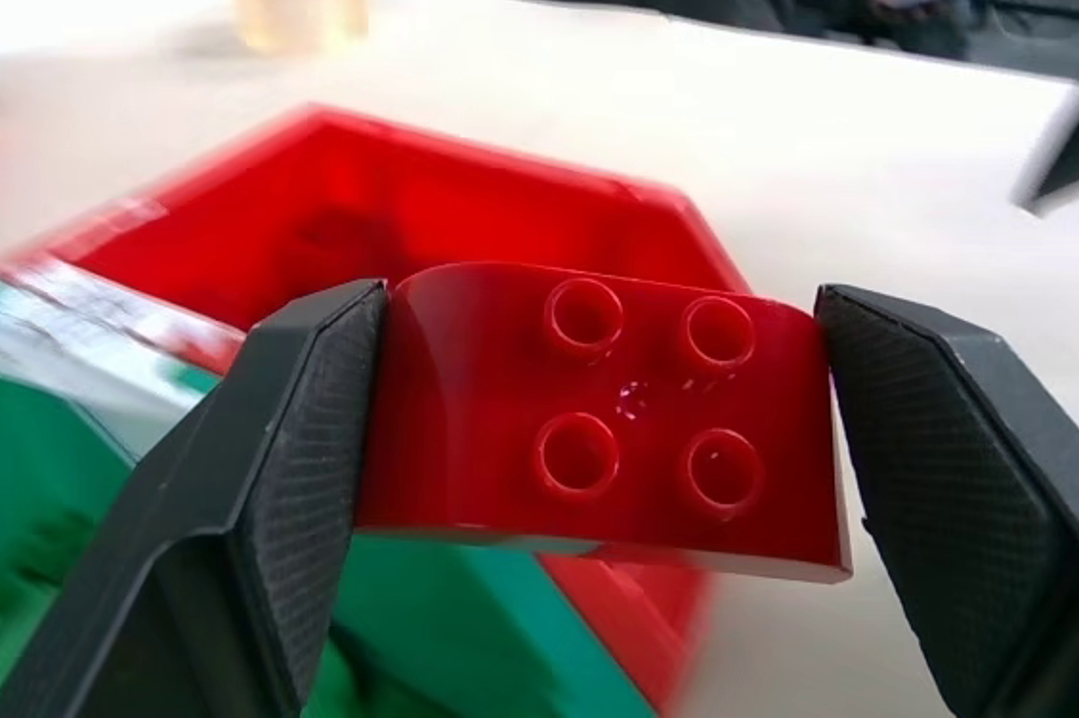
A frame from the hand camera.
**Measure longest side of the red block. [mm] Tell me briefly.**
close to 55 millimetres

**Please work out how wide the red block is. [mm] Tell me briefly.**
About 31 millimetres.

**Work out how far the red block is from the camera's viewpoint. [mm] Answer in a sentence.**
It's roughly 85 millimetres from the lens.

